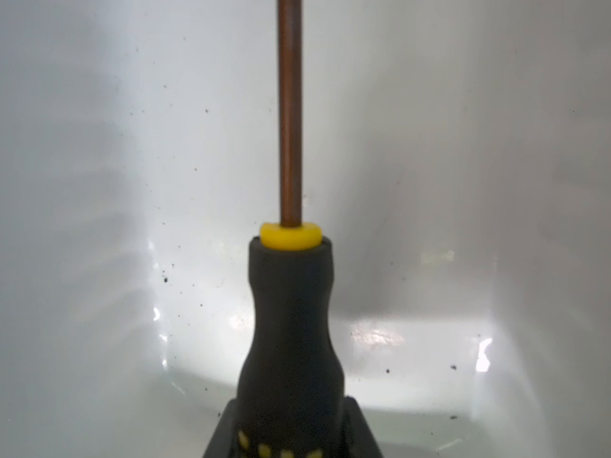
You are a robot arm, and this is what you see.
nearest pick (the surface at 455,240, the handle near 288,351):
handle near 288,351
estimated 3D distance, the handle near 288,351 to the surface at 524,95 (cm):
9.4
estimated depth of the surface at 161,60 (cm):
11.1
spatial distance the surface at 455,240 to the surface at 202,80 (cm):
10.1
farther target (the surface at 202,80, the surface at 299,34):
surface at 202,80
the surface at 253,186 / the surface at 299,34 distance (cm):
5.7
